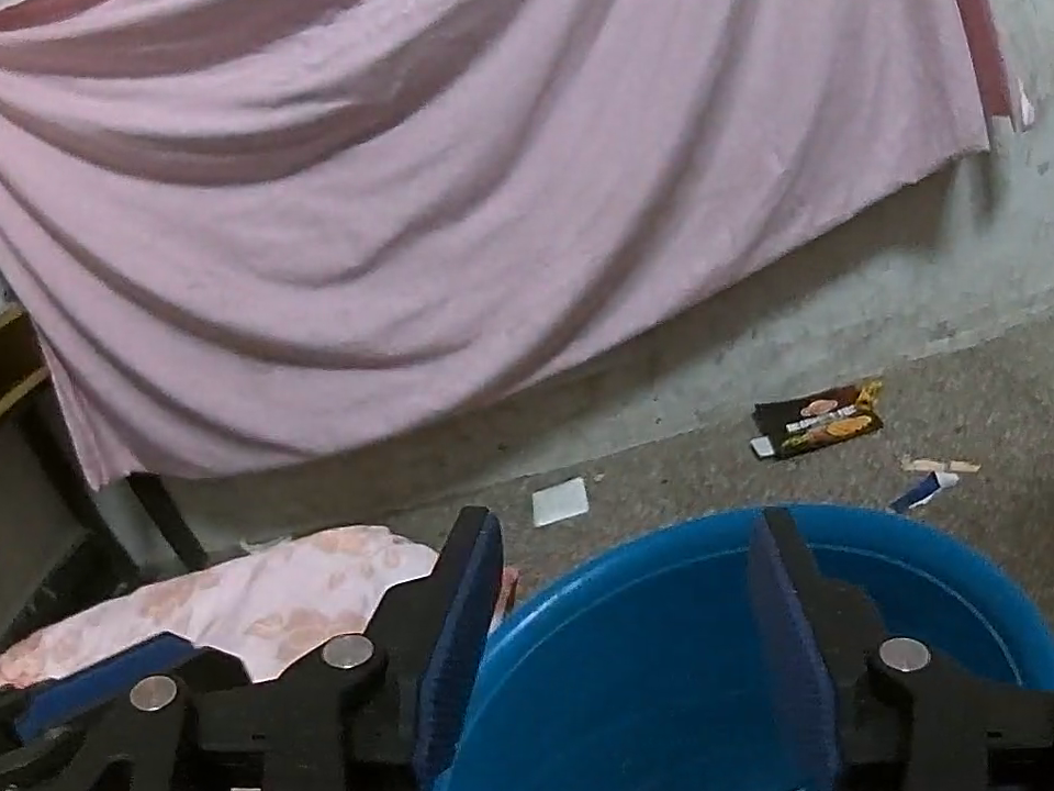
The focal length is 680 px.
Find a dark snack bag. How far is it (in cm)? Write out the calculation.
Location: (820, 420)
Opposite edges: (754, 436), (876, 408)
Size in the image = √((876 − 754)² + (436 − 408)²) = 125 px
True size ≈ 21.4 cm
Distance from the camera = focal length × true size ÷ size in the image = 680 × 21.4 ÷ 125 = 116.4 cm
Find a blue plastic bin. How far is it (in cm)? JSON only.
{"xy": [985, 606], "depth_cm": 21.7}
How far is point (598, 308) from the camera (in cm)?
100.2
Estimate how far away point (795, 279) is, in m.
1.077
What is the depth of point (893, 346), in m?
1.133
